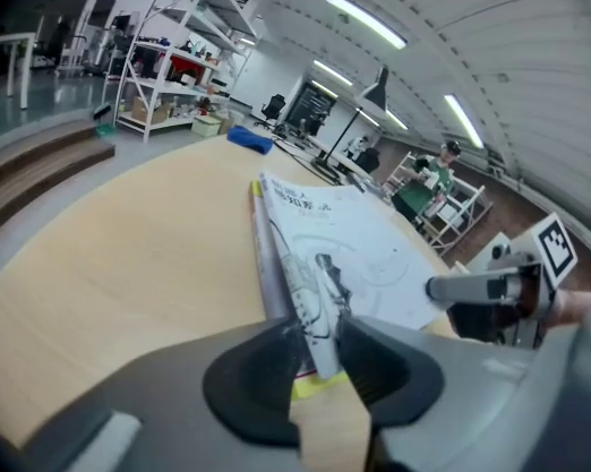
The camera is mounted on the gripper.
The z-distance from the camera to the spot at 251,306 is 11.7 centimetres.
Measured from the camera, the farther of the spot at 178,281 and the spot at 455,256 is the spot at 455,256.
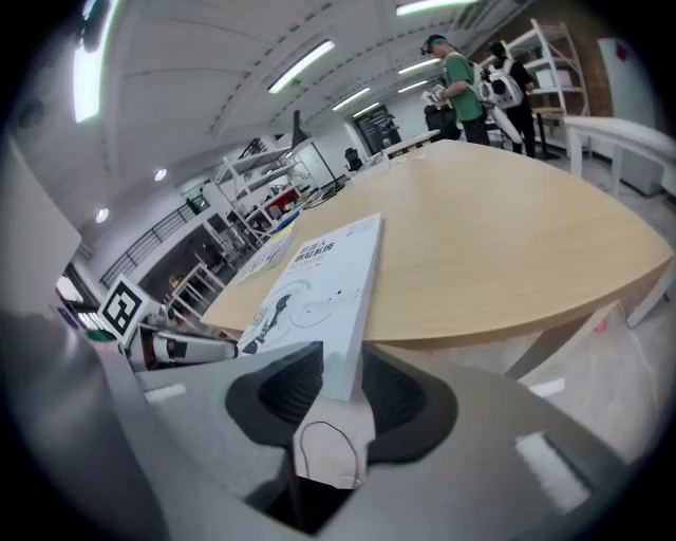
The z-distance from the camera to the spot at 220,207 is 620.6 centimetres.
Measured from the camera, the farther of the spot at 427,241 and the spot at 213,194 is the spot at 213,194.
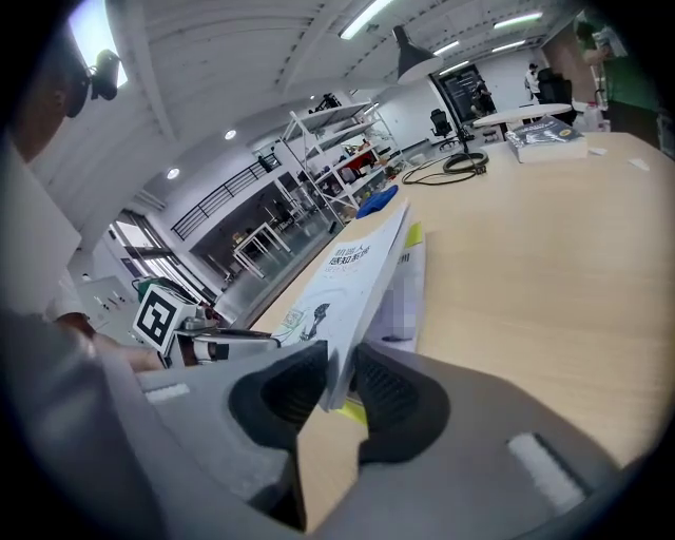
The z-distance from the camera to the spot at 470,172 is 30.7 centimetres.
Measured from the camera, the farther of the spot at 468,160 and the spot at 245,133 is the spot at 245,133.
